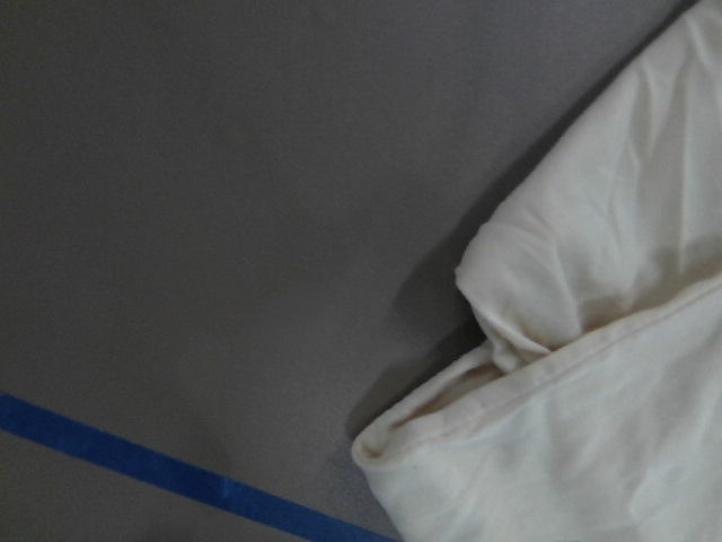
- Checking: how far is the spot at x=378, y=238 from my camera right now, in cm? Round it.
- Roughly 15 centimetres from the viewpoint.
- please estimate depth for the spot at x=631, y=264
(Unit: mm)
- Around 154 millimetres.
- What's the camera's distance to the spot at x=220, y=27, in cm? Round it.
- The depth is 13 centimetres.
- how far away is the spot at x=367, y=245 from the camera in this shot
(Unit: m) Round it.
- About 0.15 metres.
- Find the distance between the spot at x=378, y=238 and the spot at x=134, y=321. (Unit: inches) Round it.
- Around 3 inches, point to point.
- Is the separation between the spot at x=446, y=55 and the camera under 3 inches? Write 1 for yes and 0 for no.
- 0
